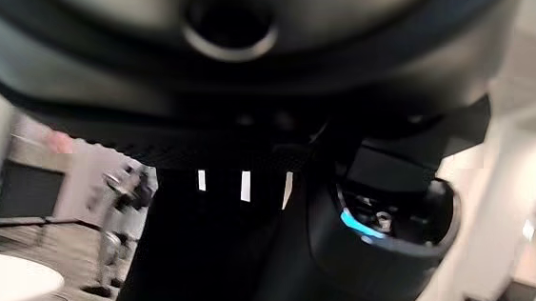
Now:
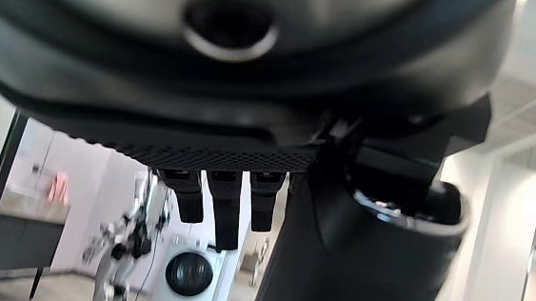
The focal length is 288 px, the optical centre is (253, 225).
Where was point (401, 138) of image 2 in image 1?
on the gripper
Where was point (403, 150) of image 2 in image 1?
on the gripper
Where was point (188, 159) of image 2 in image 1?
on the gripper
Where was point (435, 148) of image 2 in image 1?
on the gripper
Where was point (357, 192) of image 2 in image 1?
on the gripper
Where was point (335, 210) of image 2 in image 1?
on the gripper
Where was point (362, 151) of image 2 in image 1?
on the gripper
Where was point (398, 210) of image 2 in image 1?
on the gripper
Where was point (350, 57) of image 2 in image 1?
on the gripper
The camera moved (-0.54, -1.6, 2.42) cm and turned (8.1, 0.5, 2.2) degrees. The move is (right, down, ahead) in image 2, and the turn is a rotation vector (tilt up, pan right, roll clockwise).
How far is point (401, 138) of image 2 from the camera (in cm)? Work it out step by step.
Match in image 1: it moves with the camera, so can't triangulate
Depth ~ 5.5 cm
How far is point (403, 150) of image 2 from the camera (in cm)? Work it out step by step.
Match in image 1: it moves with the camera, so can't triangulate
Depth ~ 5.5 cm
